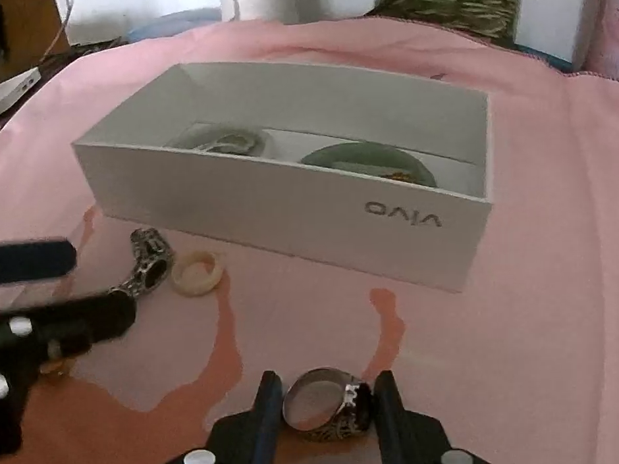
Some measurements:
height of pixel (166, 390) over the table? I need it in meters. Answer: 0.000
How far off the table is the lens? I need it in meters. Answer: 0.124
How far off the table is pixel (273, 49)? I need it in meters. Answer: 0.023
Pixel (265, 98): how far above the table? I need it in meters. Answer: 0.021
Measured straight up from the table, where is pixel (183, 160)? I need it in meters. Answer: 0.042
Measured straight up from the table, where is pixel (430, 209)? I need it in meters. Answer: 0.037
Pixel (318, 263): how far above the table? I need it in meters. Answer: 0.000
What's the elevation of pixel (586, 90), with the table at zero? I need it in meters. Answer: 0.019
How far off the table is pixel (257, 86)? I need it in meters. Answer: 0.029
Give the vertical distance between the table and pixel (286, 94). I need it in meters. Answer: 0.025
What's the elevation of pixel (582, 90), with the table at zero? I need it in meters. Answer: 0.017
